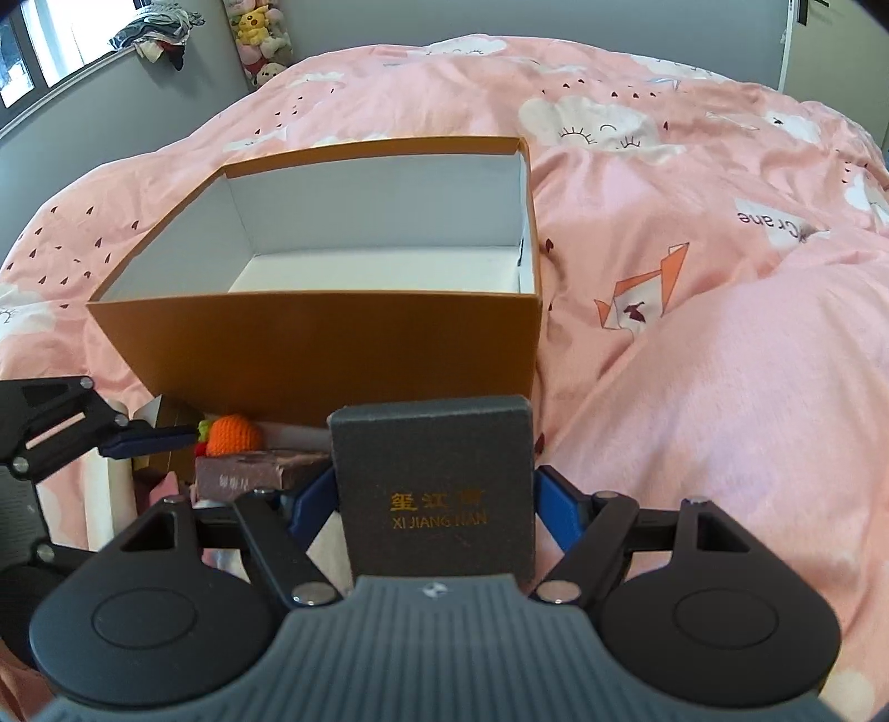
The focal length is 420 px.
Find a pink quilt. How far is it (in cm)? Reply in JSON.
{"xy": [695, 334], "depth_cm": 19.9}
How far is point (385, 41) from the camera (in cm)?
149.1
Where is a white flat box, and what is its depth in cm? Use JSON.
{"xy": [119, 495], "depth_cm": 20.9}
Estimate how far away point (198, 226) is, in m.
0.328
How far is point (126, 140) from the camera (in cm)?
107.3
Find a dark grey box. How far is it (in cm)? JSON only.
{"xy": [436, 489], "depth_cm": 12.6}
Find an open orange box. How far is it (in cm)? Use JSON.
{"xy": [334, 345], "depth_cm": 20.9}
